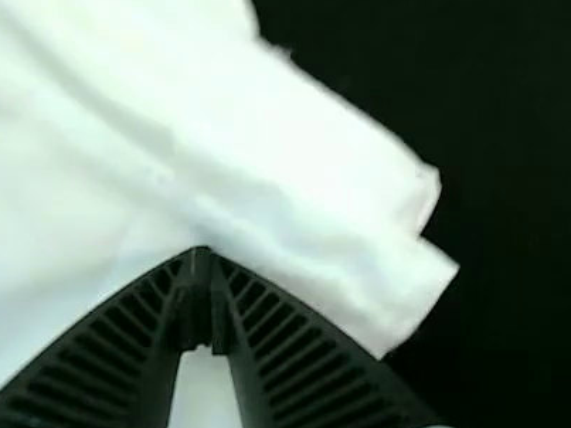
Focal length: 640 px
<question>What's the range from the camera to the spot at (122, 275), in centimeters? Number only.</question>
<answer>14.3</answer>
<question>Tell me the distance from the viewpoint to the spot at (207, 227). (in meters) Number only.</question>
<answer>0.140</answer>
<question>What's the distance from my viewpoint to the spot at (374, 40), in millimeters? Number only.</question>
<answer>137</answer>
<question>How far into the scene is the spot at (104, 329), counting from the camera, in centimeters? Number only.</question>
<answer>10.7</answer>
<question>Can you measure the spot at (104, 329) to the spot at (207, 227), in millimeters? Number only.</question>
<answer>39</answer>
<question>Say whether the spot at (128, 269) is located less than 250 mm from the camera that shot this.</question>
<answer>Yes.</answer>
